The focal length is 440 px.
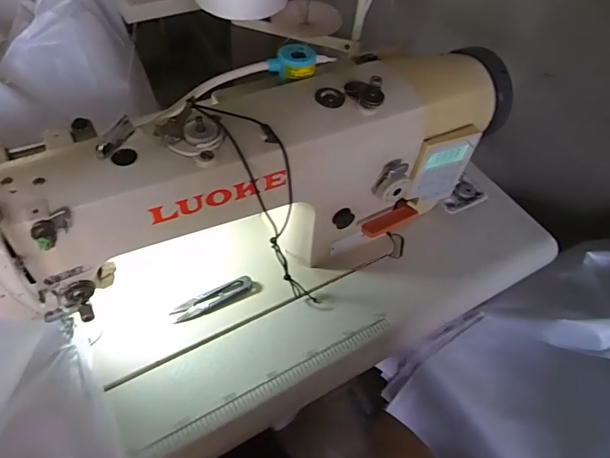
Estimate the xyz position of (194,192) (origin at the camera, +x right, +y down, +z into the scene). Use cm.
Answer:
(-9.5, -3.1, 37.4)

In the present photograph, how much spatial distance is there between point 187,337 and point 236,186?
208 mm

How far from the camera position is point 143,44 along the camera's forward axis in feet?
5.314

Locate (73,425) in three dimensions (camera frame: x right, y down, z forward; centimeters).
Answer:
(-22.5, 19.1, 42.4)

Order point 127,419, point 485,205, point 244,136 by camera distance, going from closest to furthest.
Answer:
point 244,136
point 127,419
point 485,205

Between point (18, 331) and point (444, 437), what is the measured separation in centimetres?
67.8

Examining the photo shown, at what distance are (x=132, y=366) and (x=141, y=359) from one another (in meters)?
0.011

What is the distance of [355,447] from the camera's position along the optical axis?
1221 mm

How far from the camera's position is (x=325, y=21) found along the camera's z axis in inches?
31.18

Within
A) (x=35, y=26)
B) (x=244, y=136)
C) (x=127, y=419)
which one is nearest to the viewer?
(x=244, y=136)

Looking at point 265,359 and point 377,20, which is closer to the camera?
point 265,359

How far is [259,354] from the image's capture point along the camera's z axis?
49.6 centimetres

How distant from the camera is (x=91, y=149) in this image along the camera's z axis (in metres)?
0.357

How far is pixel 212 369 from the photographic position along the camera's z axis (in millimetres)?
480

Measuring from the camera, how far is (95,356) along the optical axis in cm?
47.3

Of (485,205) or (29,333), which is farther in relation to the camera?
(485,205)

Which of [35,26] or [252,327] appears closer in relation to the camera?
[252,327]

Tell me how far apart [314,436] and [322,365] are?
90.6 centimetres

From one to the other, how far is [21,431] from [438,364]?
0.594 metres

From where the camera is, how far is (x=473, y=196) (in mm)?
691

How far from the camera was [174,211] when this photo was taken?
374 millimetres

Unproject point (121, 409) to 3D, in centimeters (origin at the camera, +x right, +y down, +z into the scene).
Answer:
(-18.7, 18.3, 44.3)

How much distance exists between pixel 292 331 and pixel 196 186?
0.759 feet
